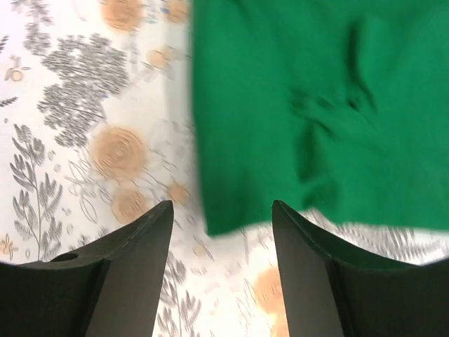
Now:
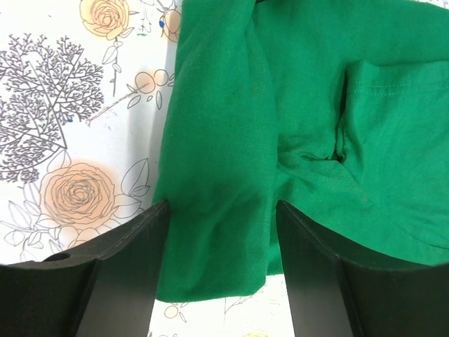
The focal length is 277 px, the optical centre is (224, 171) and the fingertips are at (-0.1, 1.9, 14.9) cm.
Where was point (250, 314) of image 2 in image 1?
[270, 253]
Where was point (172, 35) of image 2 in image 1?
[174, 18]
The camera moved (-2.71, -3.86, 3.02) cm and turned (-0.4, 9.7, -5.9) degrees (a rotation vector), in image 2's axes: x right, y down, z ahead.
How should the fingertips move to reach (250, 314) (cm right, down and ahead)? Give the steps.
Same point in image 1: (270, 253)
Lens distortion: small
With the camera's turn undone = (270, 253) rotated by (0.4, -9.7, 5.9) degrees = (214, 252)
Disparity in y = 252 - 314 = -62 px
Pixels from centre = 252 - 171 = 81 px
Depth = (focal length · move down - pixels from centre · move ahead) / disparity = (277 · (-3.86) - 81 · 3.02) / (-62) = (-1069.22 - 244.62) / (-62) = -1313.84 / (-62) = 21.2 cm
Right of the camera = (x - centre x) · depth / focal length = (250 - 224) · 21.2 / 277 = 2.0 cm
Down from the camera = (y - centre y) · depth / focal length = (314 - 171) · 21.2 / 277 = 10.9 cm
Offset = (right, down, depth) - fingertips = (2.0, 10.9, 21.2) - (-0.1, 1.9, 14.9) = (2.1, 9.0, 6.3) cm
Is that point where the fingertips would close? no
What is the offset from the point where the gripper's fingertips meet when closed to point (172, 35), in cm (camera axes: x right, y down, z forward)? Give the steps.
Same point in image 1: (174, 18)
Lens distortion: small
With the camera's turn undone = (174, 18) rotated by (0.4, -9.7, 5.9) degrees = (141, 2)
Disparity in y = 2 - 35 = -33 px
Pixels from centre = 2 - 171 = -169 px
Depth = (focal length · move down - pixels from centre · move ahead) / disparity = (277 · (-3.86) - (-169) · 3.02) / (-33) = (-1069.22 - (-510.38)) / (-33) = -558.84 / (-33) = 16.9 cm
Right of the camera = (x - centre x) · depth / focal length = (172 - 224) · 16.9 / 277 = -3.2 cm
Down from the camera = (y - centre y) · depth / focal length = (35 - 171) · 16.9 / 277 = -8.3 cm
Offset = (right, down, depth) - fingertips = (-3.2, -8.3, 16.9) - (-0.1, 1.9, 14.9) = (-3.1, -10.2, 2.0) cm
Is that point where the fingertips would close? no
